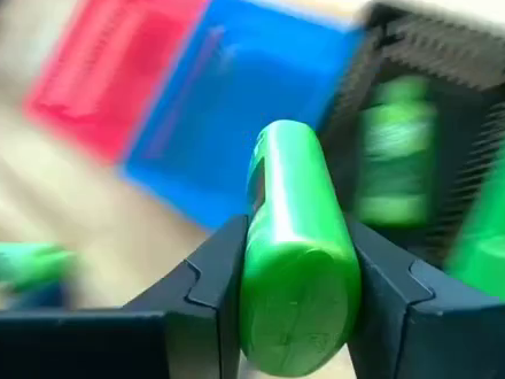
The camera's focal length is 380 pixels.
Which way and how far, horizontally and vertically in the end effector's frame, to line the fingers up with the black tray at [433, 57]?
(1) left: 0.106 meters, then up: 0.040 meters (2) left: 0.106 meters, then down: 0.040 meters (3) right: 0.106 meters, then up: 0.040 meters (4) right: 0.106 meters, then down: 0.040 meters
(3) right: 0.106 meters, then up: 0.040 meters
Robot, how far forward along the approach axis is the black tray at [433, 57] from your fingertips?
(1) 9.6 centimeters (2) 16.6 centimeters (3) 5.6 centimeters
(2) 16.6 centimeters
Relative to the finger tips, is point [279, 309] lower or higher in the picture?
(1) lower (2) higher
(1) lower
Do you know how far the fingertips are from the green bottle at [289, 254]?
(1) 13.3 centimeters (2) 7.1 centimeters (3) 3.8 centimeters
(3) 3.8 centimeters
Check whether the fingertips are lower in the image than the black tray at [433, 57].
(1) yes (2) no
(1) yes
